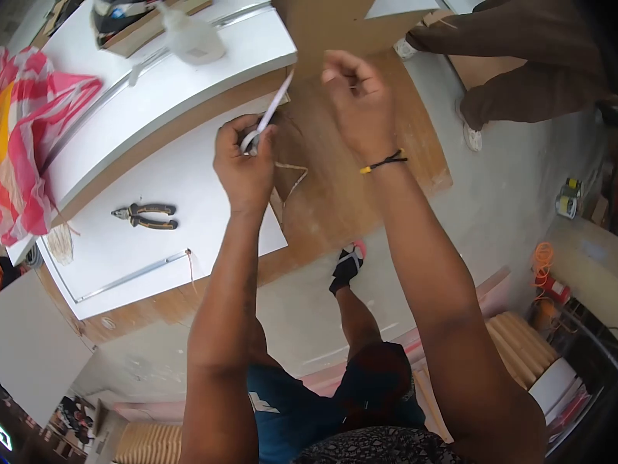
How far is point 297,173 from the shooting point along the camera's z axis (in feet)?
2.671

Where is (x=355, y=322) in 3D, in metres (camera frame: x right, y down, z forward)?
(0.162, 0.305, 0.755)

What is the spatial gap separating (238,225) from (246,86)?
273 millimetres

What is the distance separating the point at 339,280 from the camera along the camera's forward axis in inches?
38.66

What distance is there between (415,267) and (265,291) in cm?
77.7

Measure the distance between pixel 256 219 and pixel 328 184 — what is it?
1.820 feet

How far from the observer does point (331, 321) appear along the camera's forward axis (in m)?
1.144

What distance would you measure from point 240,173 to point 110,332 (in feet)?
5.182

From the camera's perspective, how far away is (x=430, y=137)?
0.782m

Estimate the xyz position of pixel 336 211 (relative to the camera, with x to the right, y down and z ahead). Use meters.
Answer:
(0.100, -0.074, 0.860)

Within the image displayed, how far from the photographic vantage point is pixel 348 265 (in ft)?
3.260

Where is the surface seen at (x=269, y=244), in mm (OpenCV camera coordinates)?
(-85, 28, 510)

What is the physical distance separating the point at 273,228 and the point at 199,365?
12.52 inches

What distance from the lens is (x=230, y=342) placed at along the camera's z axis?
0.880 ft

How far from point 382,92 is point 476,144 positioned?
3.345 ft

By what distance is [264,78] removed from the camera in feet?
1.207

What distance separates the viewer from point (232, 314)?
27.9cm

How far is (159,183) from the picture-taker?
0.450 metres
